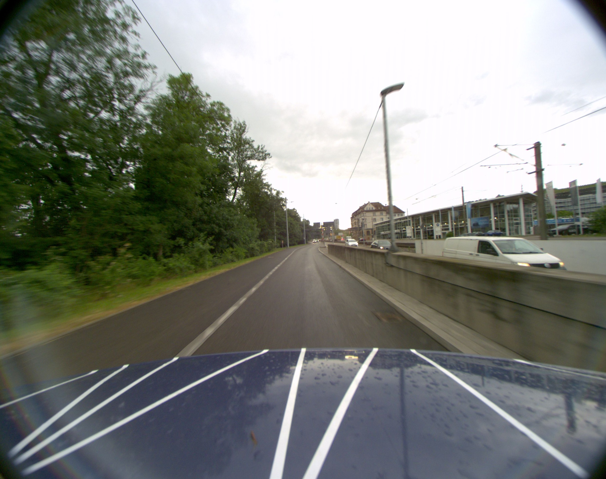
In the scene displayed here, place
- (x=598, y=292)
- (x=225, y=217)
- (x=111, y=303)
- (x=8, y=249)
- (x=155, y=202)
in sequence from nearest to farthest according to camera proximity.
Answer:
(x=111, y=303) < (x=598, y=292) < (x=8, y=249) < (x=155, y=202) < (x=225, y=217)

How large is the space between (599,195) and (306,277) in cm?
4809

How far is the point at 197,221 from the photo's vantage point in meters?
19.8

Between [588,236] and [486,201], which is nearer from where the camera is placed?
[588,236]

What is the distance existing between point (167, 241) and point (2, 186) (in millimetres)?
6361

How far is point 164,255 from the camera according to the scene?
631 inches

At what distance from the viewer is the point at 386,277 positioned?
6.12 metres

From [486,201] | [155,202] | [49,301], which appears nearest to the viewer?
[49,301]

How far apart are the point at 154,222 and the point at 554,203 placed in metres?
48.4

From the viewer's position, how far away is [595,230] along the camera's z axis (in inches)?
1257

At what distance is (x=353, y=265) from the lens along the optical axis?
1048 centimetres

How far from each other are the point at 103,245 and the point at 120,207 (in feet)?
6.89

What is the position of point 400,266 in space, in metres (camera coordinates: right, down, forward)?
(2.34, 0.60, 5.16)

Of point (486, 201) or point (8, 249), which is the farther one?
point (486, 201)

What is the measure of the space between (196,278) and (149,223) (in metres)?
5.77

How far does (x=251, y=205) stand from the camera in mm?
39538

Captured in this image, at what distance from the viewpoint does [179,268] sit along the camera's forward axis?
10834mm

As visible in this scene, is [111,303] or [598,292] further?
[598,292]

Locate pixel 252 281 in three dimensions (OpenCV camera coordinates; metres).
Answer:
(-2.15, 1.64, 8.84)

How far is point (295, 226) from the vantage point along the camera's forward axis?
65.8m

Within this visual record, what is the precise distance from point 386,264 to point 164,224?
14054 millimetres

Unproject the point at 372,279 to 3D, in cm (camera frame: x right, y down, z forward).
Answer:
(244, 134, 760)

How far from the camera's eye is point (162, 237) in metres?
13.6
